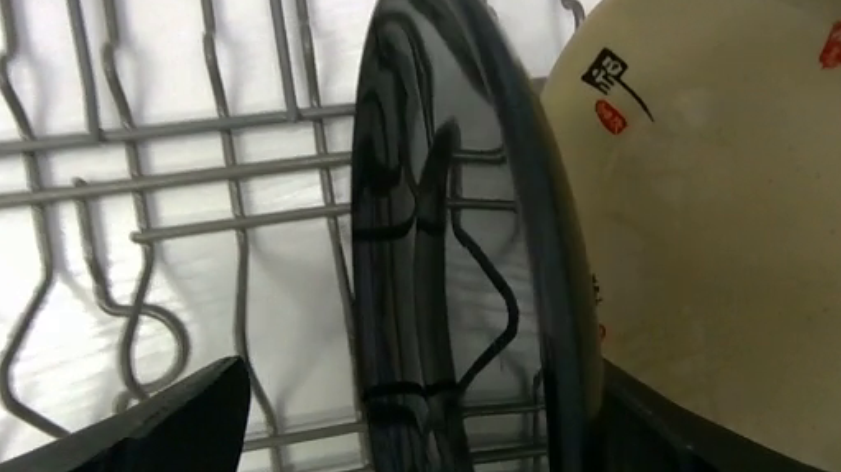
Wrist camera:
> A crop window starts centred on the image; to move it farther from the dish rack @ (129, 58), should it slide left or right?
right
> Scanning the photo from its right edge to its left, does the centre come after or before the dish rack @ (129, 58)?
before
